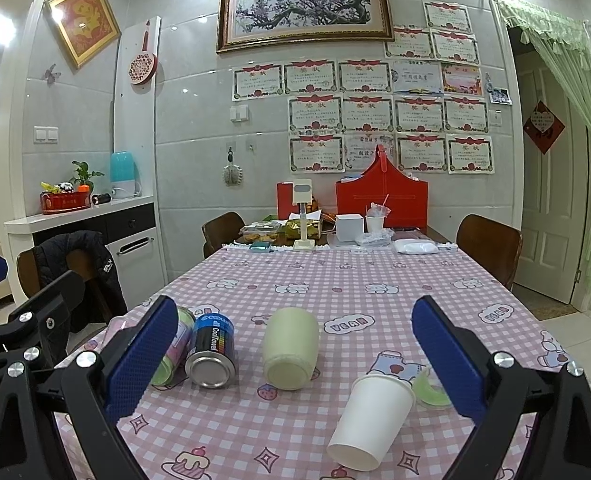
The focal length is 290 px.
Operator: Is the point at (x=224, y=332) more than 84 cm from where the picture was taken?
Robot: no
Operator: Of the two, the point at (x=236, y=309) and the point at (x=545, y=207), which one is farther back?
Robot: the point at (x=545, y=207)
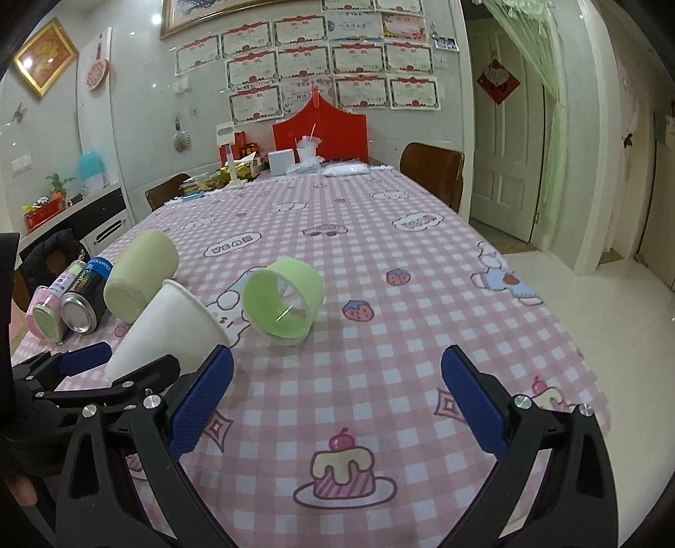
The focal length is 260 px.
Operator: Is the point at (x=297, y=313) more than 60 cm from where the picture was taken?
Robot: no
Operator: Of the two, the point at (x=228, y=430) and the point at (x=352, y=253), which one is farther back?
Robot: the point at (x=352, y=253)
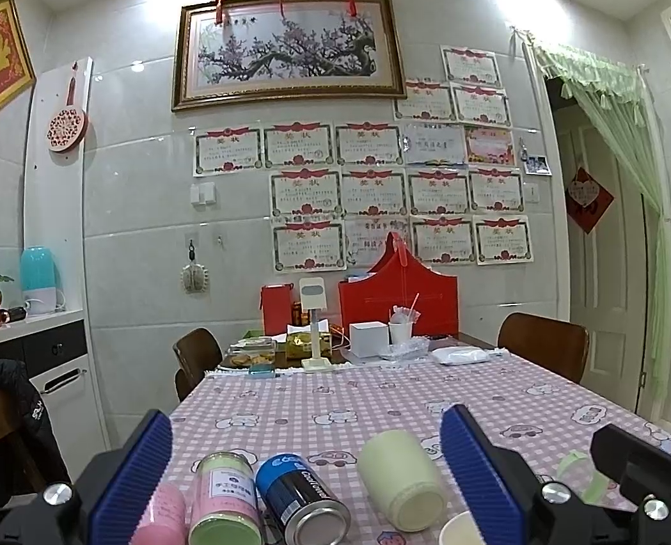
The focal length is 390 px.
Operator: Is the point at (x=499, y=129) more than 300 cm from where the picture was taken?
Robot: no
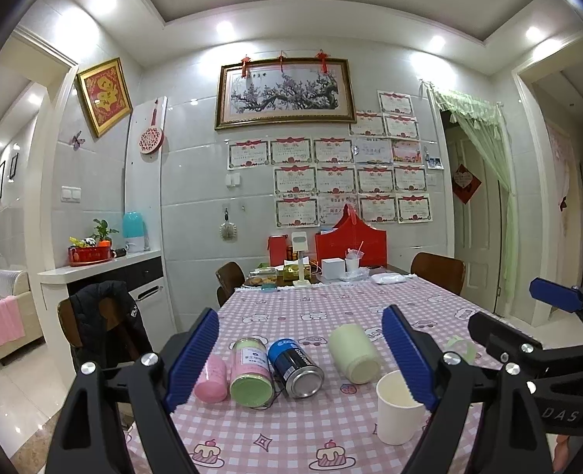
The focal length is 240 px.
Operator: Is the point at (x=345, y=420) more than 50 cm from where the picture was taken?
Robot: no
